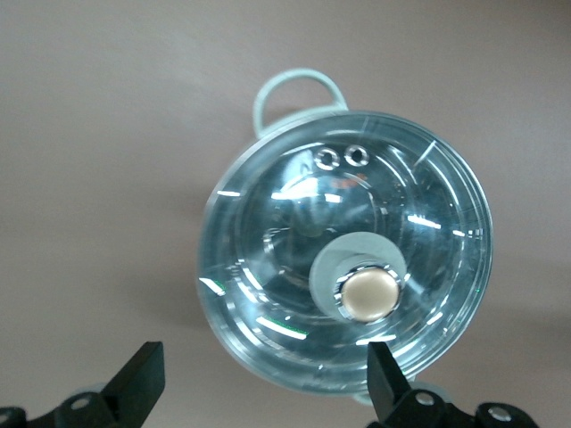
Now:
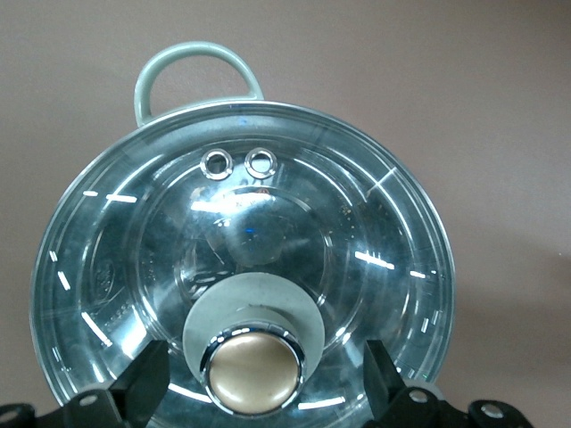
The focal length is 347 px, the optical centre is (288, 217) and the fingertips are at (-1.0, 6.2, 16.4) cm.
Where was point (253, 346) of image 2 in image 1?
[370, 276]
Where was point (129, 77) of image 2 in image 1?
[213, 89]
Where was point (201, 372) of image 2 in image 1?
[335, 298]
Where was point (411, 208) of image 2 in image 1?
[457, 179]
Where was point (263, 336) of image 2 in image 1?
[375, 270]
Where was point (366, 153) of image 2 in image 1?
[424, 140]
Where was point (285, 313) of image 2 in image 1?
[381, 257]
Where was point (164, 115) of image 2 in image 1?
[283, 126]
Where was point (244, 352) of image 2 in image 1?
[365, 281]
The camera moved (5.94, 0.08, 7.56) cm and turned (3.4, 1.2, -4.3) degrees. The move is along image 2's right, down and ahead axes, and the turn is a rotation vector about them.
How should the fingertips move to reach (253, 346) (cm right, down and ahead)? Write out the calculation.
In image 1: (370, 276)
Lens distortion: small
Without the rotation = (370, 276) rotated by (-3.4, -1.2, 4.3) degrees = (358, 303)
Shift in x = 358 − 253 = 105 px
Pixels from centre = 358 − 288 = 70 px
Depth = (focal length × move right − pixels from centre × move ahead) ÷ shift = (347 × 5.94 − 70 × 7.56) ÷ 105 = (2061.18 − 529.2) ÷ 105 = 1531.98 ÷ 105 = 14.6 cm
Right of the camera = (x − centre x) × depth ÷ focal length = (253 − 288) × 14.6 ÷ 347 = -1.5 cm
Down from the camera = (y − centre y) × depth ÷ focal length = (346 − 217) × 14.6 ÷ 347 = 5.4 cm
From the fingertips = (right, down, depth) − fingertips = (-1.5, 5.4, 14.6) − (-1.0, 6.2, 16.4) = (-0.5, -0.8, -1.8) cm
Is that point where the fingertips would close? yes
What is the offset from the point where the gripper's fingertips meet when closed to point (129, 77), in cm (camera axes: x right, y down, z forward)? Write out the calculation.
In image 1: (213, 89)
Lens distortion: small
Without the rotation = (213, 89) rotated by (-3.4, -1.2, 4.3) degrees = (216, 106)
Shift in x = 216 − 129 = 87 px
Pixels from centre = 216 − 288 = -72 px
Depth = (focal length × move right − pixels from centre × move ahead) ÷ shift = (347 × 5.94 − (-72) × 7.56) ÷ 87 = (2061.18 − (-544.32)) ÷ 87 = 2605.5 ÷ 87 = 29.9 cm
Right of the camera ≈ -13.8 cm
Down from the camera ≈ -12.3 cm
From the fingertips = (right, down, depth) − fingertips = (-13.8, -12.3, 29.9) − (-1.0, 6.2, 16.4) = (-12.8, -18.5, 13.5) cm
Is that point where the fingertips would close? no
